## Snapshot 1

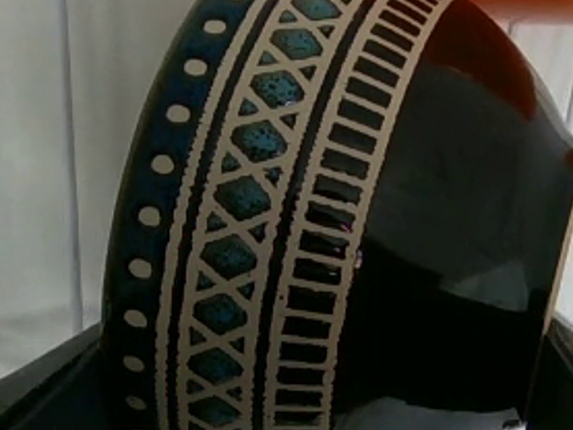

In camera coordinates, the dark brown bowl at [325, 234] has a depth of 11.1 centimeters.
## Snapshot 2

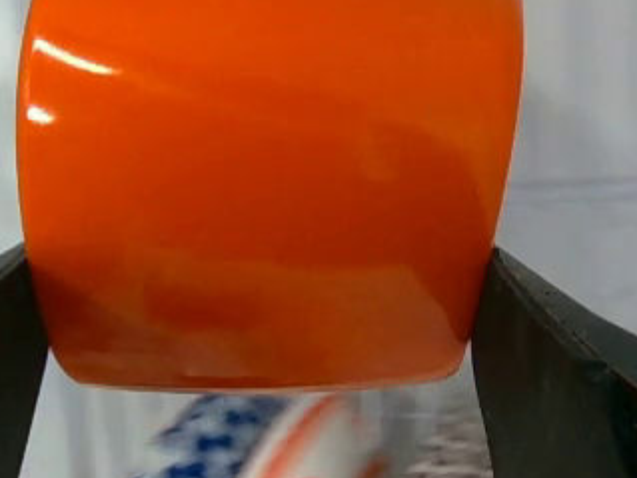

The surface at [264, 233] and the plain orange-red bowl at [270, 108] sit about 1.9 centimeters from each other.
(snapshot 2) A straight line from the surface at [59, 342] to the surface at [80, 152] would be 3.6 centimeters long.
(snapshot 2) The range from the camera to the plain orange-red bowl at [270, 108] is 11.7 centimeters.
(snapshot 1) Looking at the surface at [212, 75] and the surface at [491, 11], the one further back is the surface at [491, 11].
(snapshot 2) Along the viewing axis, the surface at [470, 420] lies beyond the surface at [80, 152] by 21.5 centimeters.
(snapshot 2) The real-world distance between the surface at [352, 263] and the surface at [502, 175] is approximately 2.8 centimeters.
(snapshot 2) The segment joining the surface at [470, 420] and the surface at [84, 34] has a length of 26.0 centimeters.
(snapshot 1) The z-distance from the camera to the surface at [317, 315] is 11.3 centimeters.
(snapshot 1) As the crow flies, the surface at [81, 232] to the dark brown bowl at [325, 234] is 11.5 centimeters.
